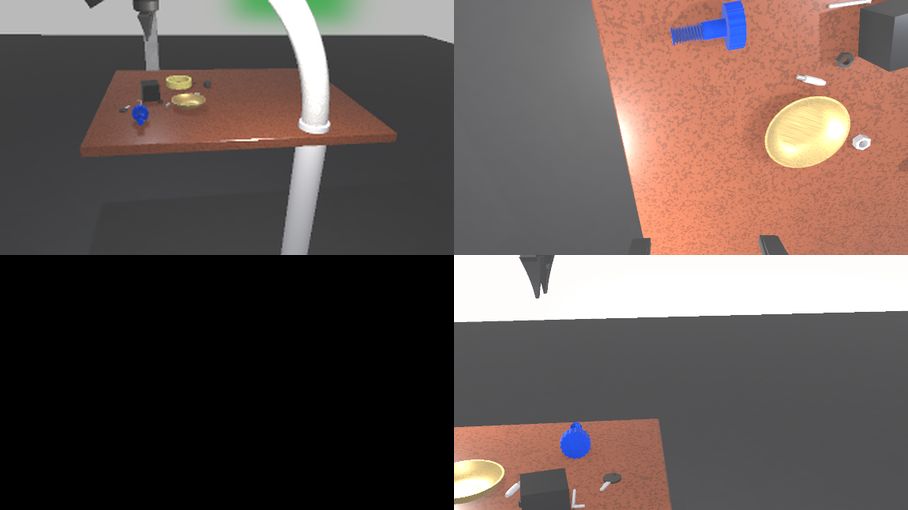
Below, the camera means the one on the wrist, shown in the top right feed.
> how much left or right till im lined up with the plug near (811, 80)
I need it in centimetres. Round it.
Approximately 16 cm right.
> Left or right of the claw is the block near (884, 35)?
Right, as far as I can tell.
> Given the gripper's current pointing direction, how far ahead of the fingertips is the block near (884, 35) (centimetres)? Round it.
That'd be 21 cm.
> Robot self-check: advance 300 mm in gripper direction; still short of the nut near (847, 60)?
Nope.
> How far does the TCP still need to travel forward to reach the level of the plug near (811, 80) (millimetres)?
Still 247 mm.
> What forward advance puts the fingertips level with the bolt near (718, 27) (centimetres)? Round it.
22 cm along the approach axis.
